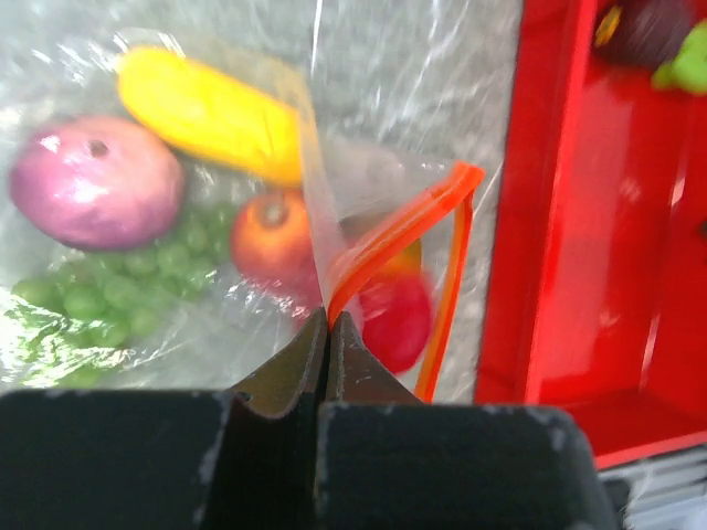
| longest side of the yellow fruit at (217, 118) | 10 cm |
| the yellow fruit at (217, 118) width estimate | 5 cm |
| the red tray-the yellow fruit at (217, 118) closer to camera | the yellow fruit |
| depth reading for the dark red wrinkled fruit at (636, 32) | 35 cm |
